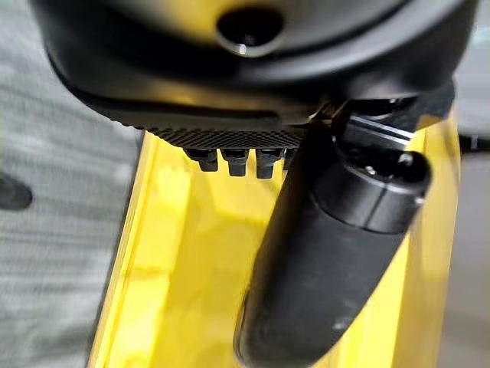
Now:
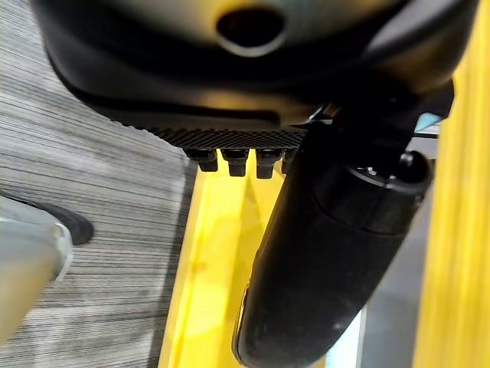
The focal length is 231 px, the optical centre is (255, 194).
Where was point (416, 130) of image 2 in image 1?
on the gripper
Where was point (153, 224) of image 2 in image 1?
[101, 193]
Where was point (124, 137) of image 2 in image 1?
[70, 100]
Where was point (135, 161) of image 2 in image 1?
[82, 126]
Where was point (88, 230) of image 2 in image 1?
[26, 196]
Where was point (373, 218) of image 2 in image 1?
on the gripper
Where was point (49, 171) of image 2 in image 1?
out of view
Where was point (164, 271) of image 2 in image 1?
[112, 242]
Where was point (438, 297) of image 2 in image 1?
hidden
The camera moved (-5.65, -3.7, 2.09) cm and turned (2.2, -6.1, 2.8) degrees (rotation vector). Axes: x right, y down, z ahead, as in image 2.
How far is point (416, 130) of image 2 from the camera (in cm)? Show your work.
Match in image 1: it moves with the camera, so can't triangulate
Depth by eye ≈ 5.8 cm
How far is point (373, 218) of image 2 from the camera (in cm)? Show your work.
Match in image 1: it moves with the camera, so can't triangulate
Depth by eye ≈ 6.3 cm
